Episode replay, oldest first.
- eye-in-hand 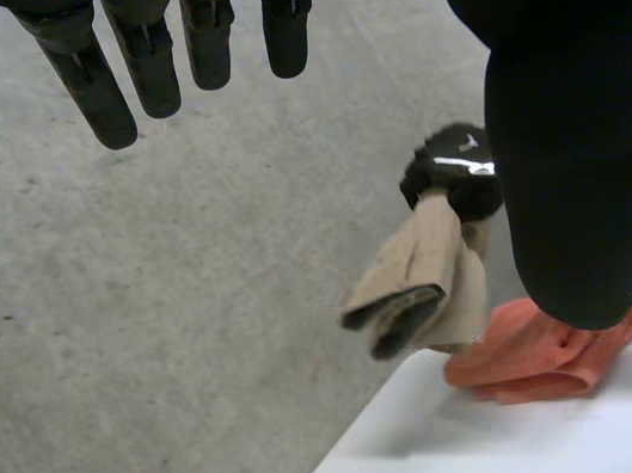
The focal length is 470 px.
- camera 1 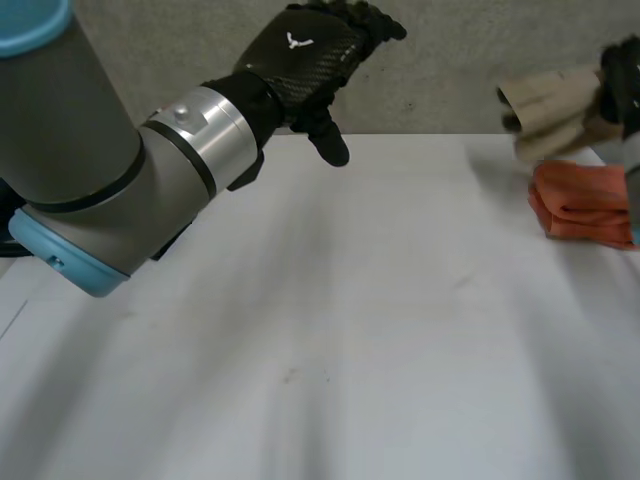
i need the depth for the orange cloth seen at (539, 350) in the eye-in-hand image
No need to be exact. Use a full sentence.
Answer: From the look of it, the orange cloth seen at (539, 350) in the eye-in-hand image is 54 cm from the camera.
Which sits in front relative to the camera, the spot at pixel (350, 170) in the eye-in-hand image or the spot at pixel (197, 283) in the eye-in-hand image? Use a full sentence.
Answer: Checking the spot at pixel (350, 170) in the eye-in-hand image against the spot at pixel (197, 283) in the eye-in-hand image, the one with less depth is the spot at pixel (197, 283) in the eye-in-hand image.
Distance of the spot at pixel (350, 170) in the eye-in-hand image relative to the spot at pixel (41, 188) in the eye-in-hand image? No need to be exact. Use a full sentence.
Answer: The direct distance between the spot at pixel (41, 188) in the eye-in-hand image and the spot at pixel (350, 170) in the eye-in-hand image works out to 63 cm.
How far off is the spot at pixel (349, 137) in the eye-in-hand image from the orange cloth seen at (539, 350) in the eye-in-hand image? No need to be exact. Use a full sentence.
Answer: Taking depth into account, the orange cloth seen at (539, 350) in the eye-in-hand image and the spot at pixel (349, 137) in the eye-in-hand image are 68 cm apart.
